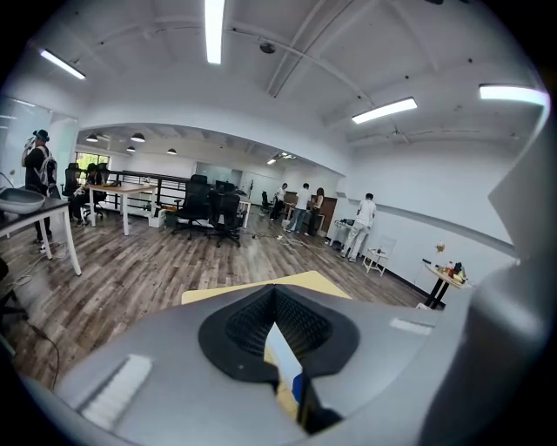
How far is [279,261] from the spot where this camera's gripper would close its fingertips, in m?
2.120

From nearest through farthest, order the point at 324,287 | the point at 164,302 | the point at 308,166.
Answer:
the point at 324,287
the point at 164,302
the point at 308,166

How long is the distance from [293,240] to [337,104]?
11.393ft

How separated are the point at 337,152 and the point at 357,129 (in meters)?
0.848

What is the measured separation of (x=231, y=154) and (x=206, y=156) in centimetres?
99.3

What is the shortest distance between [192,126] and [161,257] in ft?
8.297

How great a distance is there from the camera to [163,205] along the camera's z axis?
2585mm

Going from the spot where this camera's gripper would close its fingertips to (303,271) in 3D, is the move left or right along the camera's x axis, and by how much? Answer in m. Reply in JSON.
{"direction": "right", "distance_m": 0.449}

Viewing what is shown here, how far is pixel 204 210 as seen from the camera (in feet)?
7.789

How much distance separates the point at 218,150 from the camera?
4534mm

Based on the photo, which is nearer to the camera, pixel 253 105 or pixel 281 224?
pixel 253 105

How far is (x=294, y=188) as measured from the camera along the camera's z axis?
5.618 m

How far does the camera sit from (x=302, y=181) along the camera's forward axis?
18.454ft

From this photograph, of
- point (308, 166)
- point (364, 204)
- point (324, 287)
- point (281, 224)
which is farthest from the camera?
point (308, 166)

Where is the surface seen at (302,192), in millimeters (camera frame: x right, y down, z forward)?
(853, -848, 3912)

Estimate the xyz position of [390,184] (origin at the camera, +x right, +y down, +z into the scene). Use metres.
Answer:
(2.762, -0.870, 2.479)

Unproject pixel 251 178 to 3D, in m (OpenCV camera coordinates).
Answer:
(-0.917, -1.737, 5.176)

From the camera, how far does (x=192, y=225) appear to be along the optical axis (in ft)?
8.367

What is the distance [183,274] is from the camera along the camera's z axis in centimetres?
125.0

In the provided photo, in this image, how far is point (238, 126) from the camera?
239.6cm

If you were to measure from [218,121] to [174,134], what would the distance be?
3.283 meters

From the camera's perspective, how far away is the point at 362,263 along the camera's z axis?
108.47 inches

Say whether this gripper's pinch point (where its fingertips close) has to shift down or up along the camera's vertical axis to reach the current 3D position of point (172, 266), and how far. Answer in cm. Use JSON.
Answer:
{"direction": "down", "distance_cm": 50.5}

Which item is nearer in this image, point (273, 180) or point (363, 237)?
point (363, 237)

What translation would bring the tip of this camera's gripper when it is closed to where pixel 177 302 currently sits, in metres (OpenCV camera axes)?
(-0.865, 0.677, 0.790)

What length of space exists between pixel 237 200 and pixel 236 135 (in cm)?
161.9
